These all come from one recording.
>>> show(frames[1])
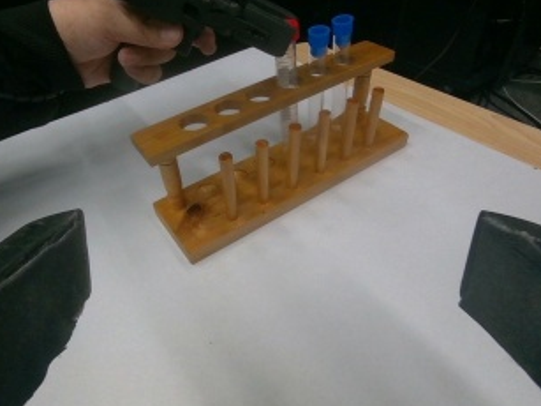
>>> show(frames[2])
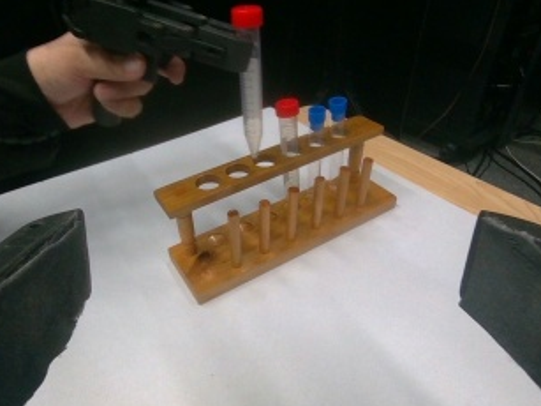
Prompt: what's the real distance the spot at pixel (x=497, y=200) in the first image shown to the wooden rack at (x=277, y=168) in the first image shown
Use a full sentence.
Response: The 3D distance between the spot at pixel (x=497, y=200) in the first image shown and the wooden rack at (x=277, y=168) in the first image shown comes to 18.2 centimeters.

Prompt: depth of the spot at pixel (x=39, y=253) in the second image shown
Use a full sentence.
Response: Looking through the camera, the spot at pixel (x=39, y=253) in the second image shown is about 6.7 centimeters away.

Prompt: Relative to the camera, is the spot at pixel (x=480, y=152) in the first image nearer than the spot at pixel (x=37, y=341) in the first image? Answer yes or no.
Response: No

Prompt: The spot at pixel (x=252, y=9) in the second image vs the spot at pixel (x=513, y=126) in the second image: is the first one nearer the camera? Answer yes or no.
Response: Yes

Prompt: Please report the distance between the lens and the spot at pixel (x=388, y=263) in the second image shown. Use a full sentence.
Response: The depth of the spot at pixel (x=388, y=263) in the second image shown is 36.7 centimeters.

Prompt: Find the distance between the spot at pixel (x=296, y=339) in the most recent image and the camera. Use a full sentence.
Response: Along the camera's viewing axis, the spot at pixel (x=296, y=339) in the most recent image is 30.3 centimeters out.

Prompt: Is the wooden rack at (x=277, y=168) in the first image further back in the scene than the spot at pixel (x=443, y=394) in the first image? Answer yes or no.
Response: Yes

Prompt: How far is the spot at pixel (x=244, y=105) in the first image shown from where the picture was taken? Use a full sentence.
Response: In camera coordinates, the spot at pixel (x=244, y=105) in the first image shown has a depth of 29.1 centimeters.

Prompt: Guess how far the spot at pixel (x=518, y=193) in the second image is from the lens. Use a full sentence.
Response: The spot at pixel (x=518, y=193) in the second image lies at roughly 149.9 centimeters from the camera.

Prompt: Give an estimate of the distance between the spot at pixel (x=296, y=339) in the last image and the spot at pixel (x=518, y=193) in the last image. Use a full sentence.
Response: Going straight from the spot at pixel (x=296, y=339) in the last image to the spot at pixel (x=518, y=193) in the last image covers 150.1 centimeters.

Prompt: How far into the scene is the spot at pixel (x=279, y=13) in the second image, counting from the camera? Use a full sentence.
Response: Looking through the camera, the spot at pixel (x=279, y=13) in the second image is about 138.2 centimeters away.

